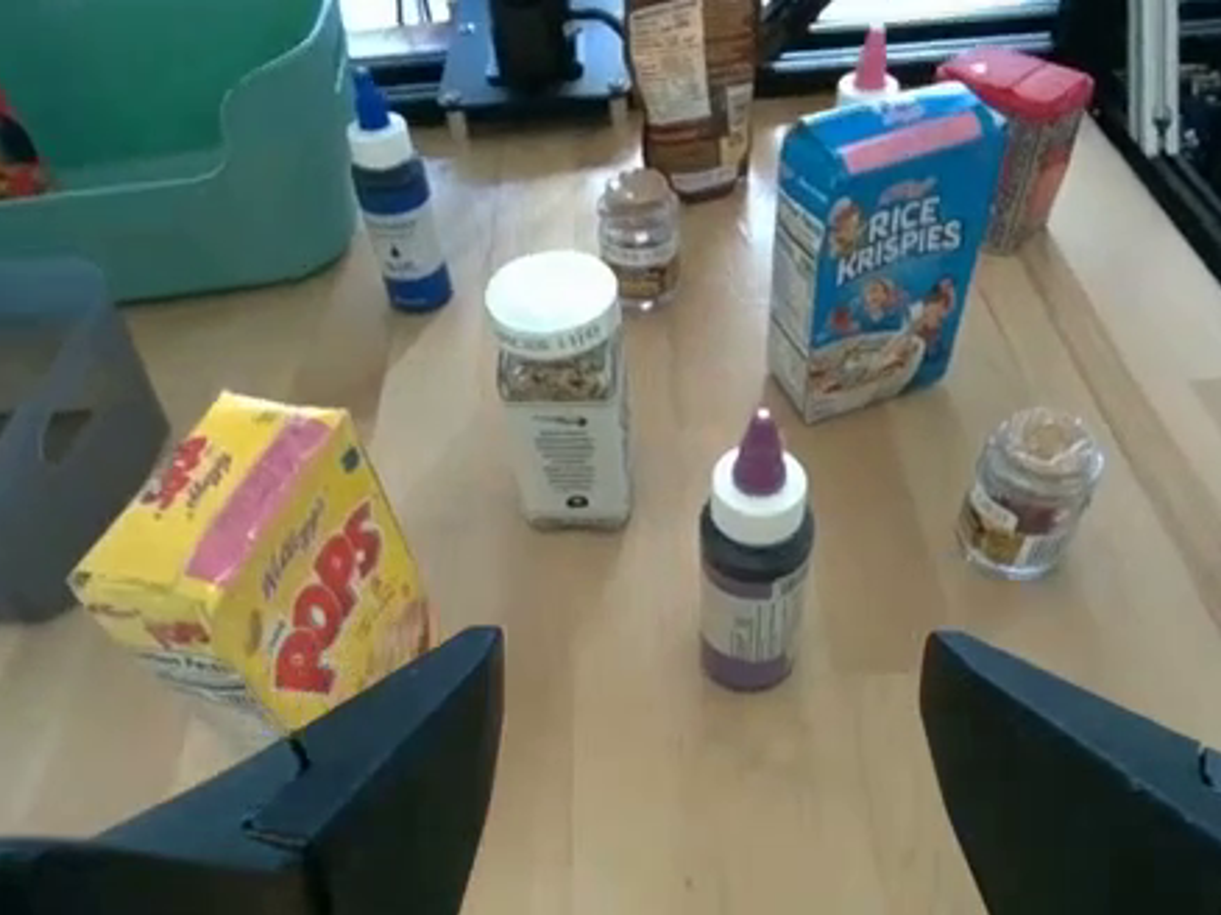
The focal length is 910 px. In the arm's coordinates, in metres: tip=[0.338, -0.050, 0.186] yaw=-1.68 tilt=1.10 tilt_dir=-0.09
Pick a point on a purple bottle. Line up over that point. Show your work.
Purple bottle: at (754, 559)
Where the gripper would land: below the image
Error right in the image ≈ 0.023 m
Error up in the image ≈ 0.112 m
Image right, in the arm's axes = (cos(yaw), sin(yaw)) = (cos(-1.68), sin(-1.68)) = (-0.109, -0.994)
Image up, in the arm's axes = (-sin(yaw), cos(yaw)) = (0.994, -0.109)
Move = error right × image right + error up × image up = 0.023 × (-0.109, -0.994) + 0.112 × (0.994, -0.109) = (0.109, -0.035) m
New position = tip + move = (0.338, -0.050) + (0.109, -0.035) = (0.447, -0.085) m
Length of the move = √(0.109² + (-0.035)²) = 0.114 m
Already lined up (within 0.02 m)? 0.114 ≥ 0.02, so no
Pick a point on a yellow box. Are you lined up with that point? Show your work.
Yellow box: at (255, 570)
Where the gripper would land: below the image
Error right in the image ≈ -0.108 m
Error up in the image ≈ 0.087 m
Image right, in the arm's axes = (cos(yaw), sin(yaw)) = (cos(-1.68), sin(-1.68)) = (-0.109, -0.994)
Image up, in the arm's axes = (-sin(yaw), cos(yaw)) = (0.994, -0.109)
Move = error right × image right + error up × image up = -0.108 × (-0.109, -0.994) + 0.087 × (0.994, -0.109) = (0.098, 0.098) m
New position = tip + move = (0.338, -0.050) + (0.098, 0.098) = (0.436, 0.048) m
Length of the move = √(0.098² + 0.098²) = 0.139 m
Lined up (within 0.02 m)? 0.139 ≥ 0.02, so no
